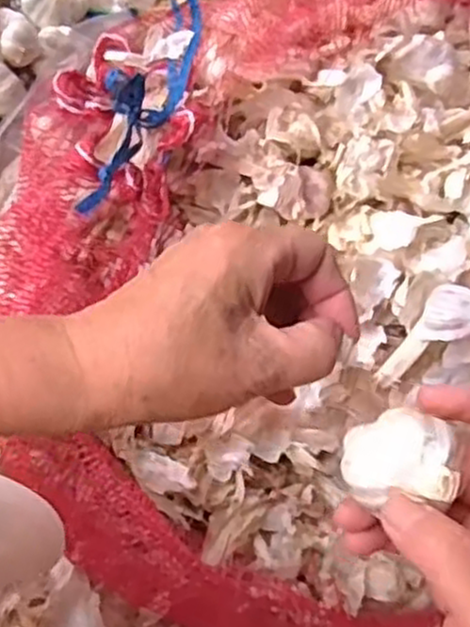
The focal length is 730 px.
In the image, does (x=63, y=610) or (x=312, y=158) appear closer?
(x=63, y=610)

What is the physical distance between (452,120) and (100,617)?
0.41 m

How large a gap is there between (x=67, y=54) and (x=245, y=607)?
17.07 inches

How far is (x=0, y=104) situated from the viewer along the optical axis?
22.14 inches

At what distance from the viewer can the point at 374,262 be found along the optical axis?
1.722 feet

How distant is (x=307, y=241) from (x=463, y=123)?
0.28 metres

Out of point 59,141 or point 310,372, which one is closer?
point 310,372

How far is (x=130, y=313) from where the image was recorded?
27.8 cm

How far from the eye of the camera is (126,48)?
1.816ft

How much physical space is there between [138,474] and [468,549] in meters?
0.29

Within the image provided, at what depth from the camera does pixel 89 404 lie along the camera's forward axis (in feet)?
0.88

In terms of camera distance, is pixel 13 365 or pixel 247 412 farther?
pixel 247 412

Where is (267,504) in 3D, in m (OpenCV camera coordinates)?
(0.021, 0.132, 0.526)

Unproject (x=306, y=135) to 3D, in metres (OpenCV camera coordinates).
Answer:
(0.053, -0.134, 0.552)

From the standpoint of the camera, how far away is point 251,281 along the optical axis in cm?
28.6

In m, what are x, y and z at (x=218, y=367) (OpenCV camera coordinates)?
(-0.007, 0.020, 0.278)

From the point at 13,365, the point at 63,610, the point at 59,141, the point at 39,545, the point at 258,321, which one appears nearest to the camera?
the point at 13,365

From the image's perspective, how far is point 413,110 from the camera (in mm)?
532

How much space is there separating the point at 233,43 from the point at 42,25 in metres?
0.17

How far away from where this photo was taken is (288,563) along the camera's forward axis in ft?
1.69

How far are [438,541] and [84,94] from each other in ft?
1.35

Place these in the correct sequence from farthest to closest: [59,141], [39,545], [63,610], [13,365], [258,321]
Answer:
[59,141], [63,610], [39,545], [258,321], [13,365]

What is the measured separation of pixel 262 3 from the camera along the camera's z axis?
54.9 cm
